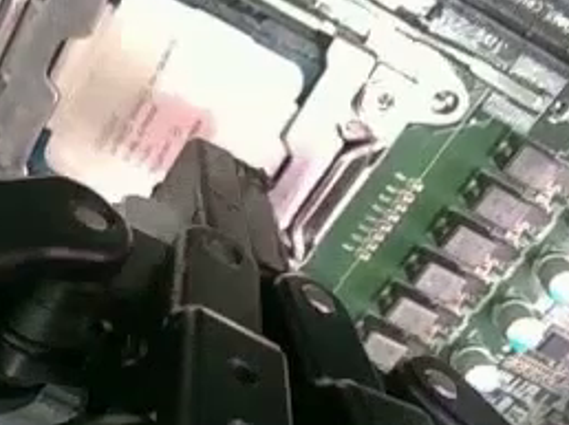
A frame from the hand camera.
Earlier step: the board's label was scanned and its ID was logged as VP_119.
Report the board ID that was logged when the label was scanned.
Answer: The logged board ID was VP_119.
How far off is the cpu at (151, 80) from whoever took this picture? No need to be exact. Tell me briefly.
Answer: 18 centimeters or so.
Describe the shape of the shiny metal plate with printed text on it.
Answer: It is a flat, roughly rectangular plate with rounded corners.
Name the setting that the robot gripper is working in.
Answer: Over a computer circuit board.
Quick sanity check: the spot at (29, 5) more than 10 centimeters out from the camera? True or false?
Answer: true
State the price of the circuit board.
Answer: Can't tell from the photo.
